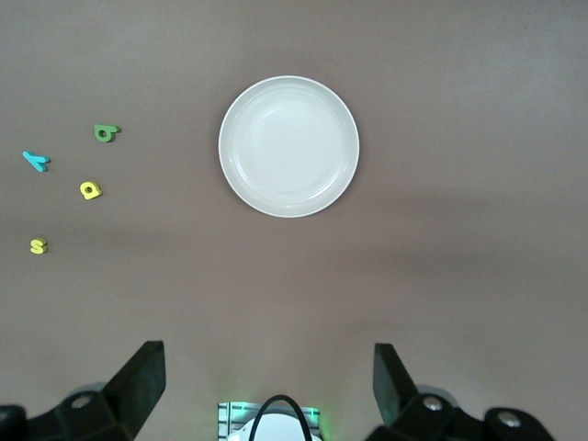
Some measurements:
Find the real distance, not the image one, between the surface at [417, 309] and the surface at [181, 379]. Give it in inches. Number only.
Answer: 17.8
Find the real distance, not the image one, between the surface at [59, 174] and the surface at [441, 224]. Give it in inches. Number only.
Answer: 23.6
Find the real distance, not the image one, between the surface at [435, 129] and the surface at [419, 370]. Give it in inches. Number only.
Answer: 17.0
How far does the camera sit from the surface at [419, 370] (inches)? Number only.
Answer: 25.6
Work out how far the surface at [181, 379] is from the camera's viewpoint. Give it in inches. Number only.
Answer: 26.1
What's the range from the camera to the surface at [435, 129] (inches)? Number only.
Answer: 20.3
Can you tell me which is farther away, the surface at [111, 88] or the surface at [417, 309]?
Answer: surface at [417, 309]
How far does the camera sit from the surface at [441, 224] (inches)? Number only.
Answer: 22.1
